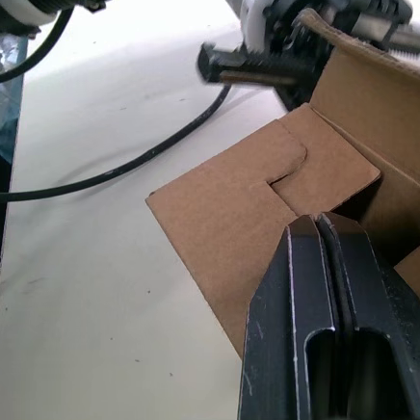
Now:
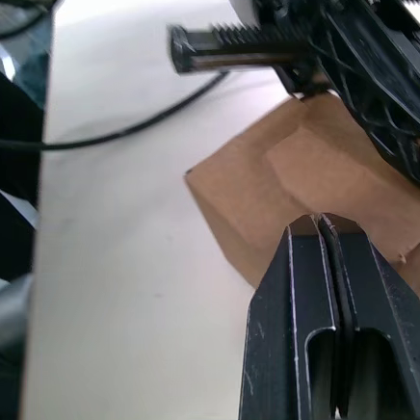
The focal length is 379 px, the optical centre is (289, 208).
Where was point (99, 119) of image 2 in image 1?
[69, 170]
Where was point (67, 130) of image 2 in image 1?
[35, 184]
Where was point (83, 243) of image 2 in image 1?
[47, 304]
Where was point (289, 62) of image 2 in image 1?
moved
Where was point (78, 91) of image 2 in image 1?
[48, 144]
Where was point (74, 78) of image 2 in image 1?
[45, 132]
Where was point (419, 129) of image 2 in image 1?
moved
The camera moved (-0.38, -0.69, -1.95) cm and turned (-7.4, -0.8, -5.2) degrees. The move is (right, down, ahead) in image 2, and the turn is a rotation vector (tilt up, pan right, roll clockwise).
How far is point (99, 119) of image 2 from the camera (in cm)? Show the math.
In image 1: (69, 170)
Lens distortion: small
With the camera's turn undone = (69, 170) rotated by (7.4, 0.8, 5.2) degrees = (77, 100)
Parallax in x = 77 − 99 = -22 px
Pixels from centre = 77 − 289 = -212 px
Depth = (focal length × move right − pixels from centre × move ahead) ÷ parallax = (379 × (-0.38) − (-212) × (-1.95)) ÷ (-22) = (-144.02 − 413.4) ÷ (-22) = -557.42 ÷ (-22) = 25.3 cm
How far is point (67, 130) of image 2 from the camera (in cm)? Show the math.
In image 1: (35, 184)
Lens distortion: small
With the camera's turn undone = (35, 184) rotated by (7.4, 0.8, 5.2) degrees = (43, 112)
Parallax in x = 43 − 67 = -24 px
Pixels from centre = 43 − 289 = -246 px
Depth = (focal length × move right − pixels from centre × move ahead) ÷ parallax = (379 × (-0.38) − (-246) × (-1.95)) ÷ (-24) = (-144.02 − 479.7) ÷ (-24) = -623.72 ÷ (-24) = 26.0 cm
